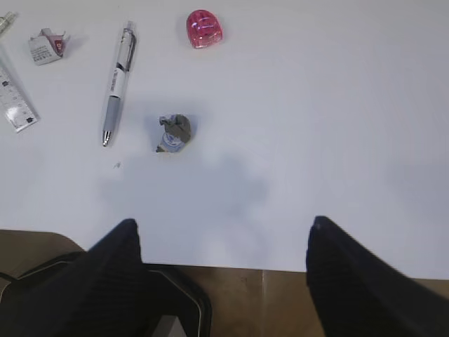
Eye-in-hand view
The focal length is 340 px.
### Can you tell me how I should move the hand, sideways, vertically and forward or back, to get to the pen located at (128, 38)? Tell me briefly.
3.9 inches left, 1.2 inches up and 12.4 inches forward to reach the pen located at (128, 38).

